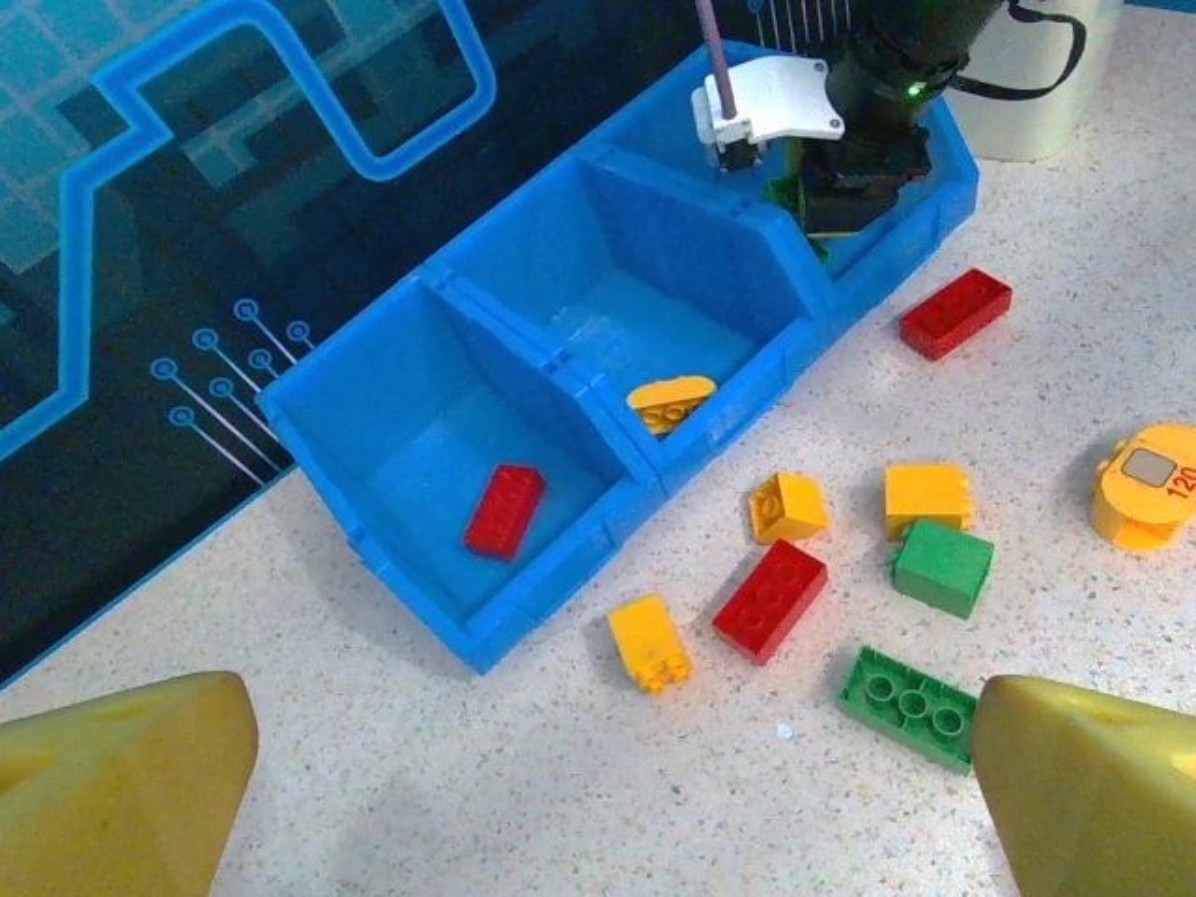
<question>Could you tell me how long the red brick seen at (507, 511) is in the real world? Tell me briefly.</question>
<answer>That's around 6.7 centimeters.</answer>
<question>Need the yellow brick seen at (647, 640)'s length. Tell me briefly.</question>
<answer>Estimated 4.8 centimeters.</answer>
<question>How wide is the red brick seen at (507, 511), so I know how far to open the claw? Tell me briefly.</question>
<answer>Best guess: 3.6 centimeters.</answer>
